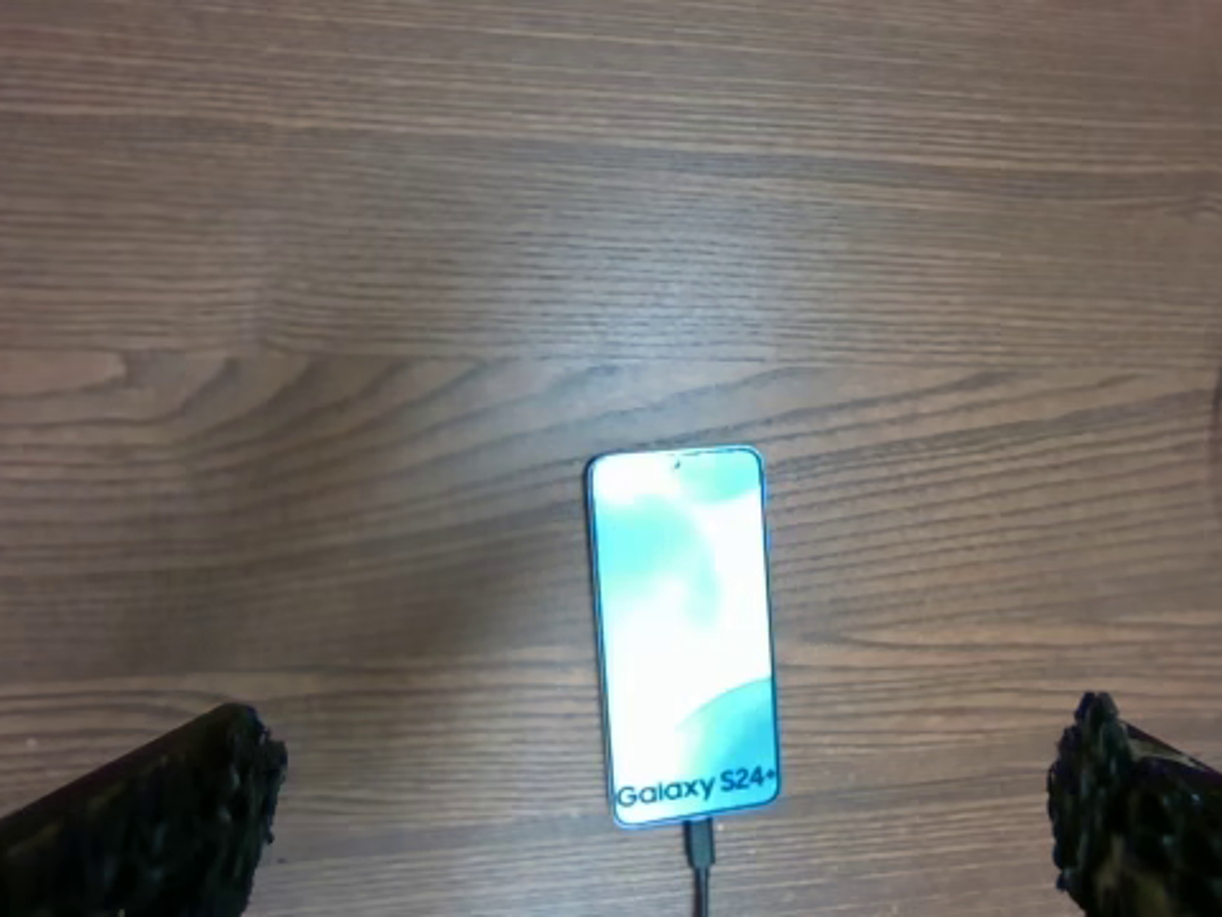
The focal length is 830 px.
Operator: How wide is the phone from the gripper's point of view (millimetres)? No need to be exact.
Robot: 73 millimeters
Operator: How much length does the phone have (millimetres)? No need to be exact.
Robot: 156 millimeters
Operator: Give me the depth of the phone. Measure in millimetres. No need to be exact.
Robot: 347 millimeters
